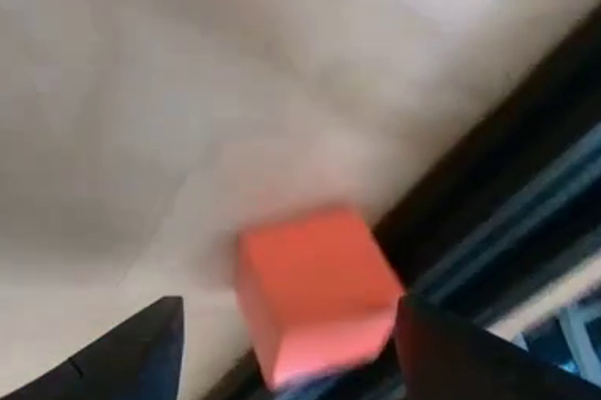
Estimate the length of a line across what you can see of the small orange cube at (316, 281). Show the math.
True size ≈ 4.0 cm
Opposite edges: (297, 217), (343, 368)
Apparent size = √((343 - 297)² + (368 - 217)²) = 158 px
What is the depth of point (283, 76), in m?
0.096
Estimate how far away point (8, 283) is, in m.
0.115
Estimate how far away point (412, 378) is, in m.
0.097
